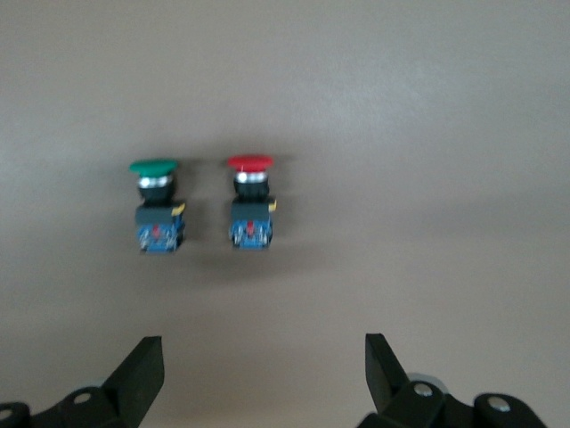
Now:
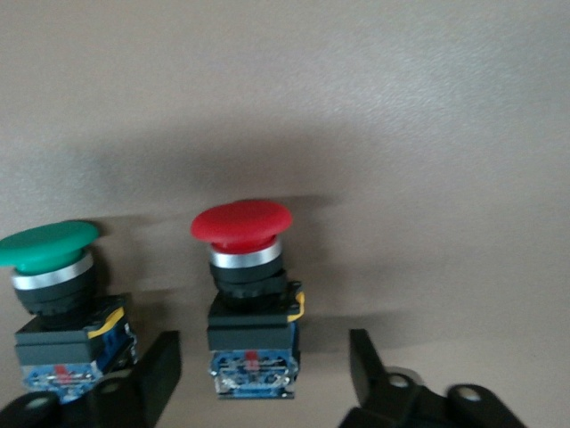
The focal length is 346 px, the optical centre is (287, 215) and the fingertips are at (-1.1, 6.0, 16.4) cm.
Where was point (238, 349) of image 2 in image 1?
[244, 220]
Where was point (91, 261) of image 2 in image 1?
[172, 178]
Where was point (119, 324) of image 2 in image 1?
[181, 213]
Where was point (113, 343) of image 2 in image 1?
[177, 223]
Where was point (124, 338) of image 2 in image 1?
[181, 223]
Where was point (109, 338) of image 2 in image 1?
[177, 218]
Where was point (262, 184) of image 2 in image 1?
[260, 146]
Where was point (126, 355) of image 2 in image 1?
[180, 233]
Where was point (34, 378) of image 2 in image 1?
[141, 232]
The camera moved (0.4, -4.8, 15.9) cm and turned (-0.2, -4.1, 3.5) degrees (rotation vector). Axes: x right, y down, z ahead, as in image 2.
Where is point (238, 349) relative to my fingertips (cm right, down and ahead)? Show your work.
Match in image 1: (244, 220)
Lens distortion: small
With the camera's turn undone = (244, 220) rotated by (0.2, 4.1, -3.5) degrees = (269, 221)
Disparity in y = 221 - 349 = -128 px
Pixels from centre = 221 - 215 = 6 px
Depth = (focal length * move down - pixels from centre * move ahead) / disparity = (346 * (-4.8) - 6 * 15.9) / (-128) = (-1660.8 - 95.4) / (-128) = -1756.2 / (-128) = 13.7 cm
Right of the camera = (x - centre x) * depth / focal length = (238 - 287) * 13.7 / 346 = -1.9 cm
Down from the camera = (y - centre y) * depth / focal length = (349 - 215) * 13.7 / 346 = 5.3 cm
From the fingertips = (right, down, depth) - fingertips = (-1.9, 5.3, 13.7) - (-1.1, 6.0, 16.4) = (-0.8, -0.7, -2.7) cm
If I closed now, would that point be between the fingertips? yes
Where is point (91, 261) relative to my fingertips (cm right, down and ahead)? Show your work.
Match in image 1: (172, 178)
Lens distortion: small
With the camera's turn undone = (172, 178) rotated by (0.2, 4.1, -3.5) degrees = (197, 184)
Disparity in x = 197 - 91 = 106 px
Pixels from centre = 197 - 287 = -90 px
Depth = (focal length * move right - pixels from centre * move ahead) / disparity = (346 * 0.4 - (-90) * 15.9) / 106 = (138.4 - (-1431)) / 106 = 1569.4 / 106 = 14.8 cm
Right of the camera = (x - centre x) * depth / focal length = (91 - 287) * 14.8 / 346 = -8.4 cm
Down from the camera = (y - centre y) * depth / focal length = (261 - 215) * 14.8 / 346 = 2.0 cm
From the fingertips = (right, down, depth) - fingertips = (-8.4, 2.0, 14.8) - (-1.1, 6.0, 16.4) = (-7.3, -4.0, -1.6) cm
If I closed now, would that point be between the fingertips? no
